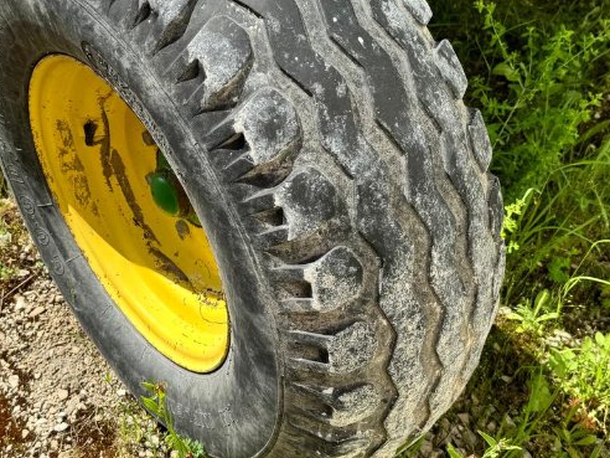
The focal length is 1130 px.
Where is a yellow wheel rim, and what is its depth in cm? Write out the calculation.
Position in the image: (127, 214)
Edge pixels: (44, 58), (211, 369)
Span in the image = √((211 − 44)² + (369 − 58)²) = 353 px
Actual span ≈ 43.8 cm
Depth = focal length × actual span / span in the image = 1130 × 43.8 / 353 = 140.2 cm
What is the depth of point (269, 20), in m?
0.969
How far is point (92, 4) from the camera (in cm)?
104.1
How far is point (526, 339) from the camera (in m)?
1.461
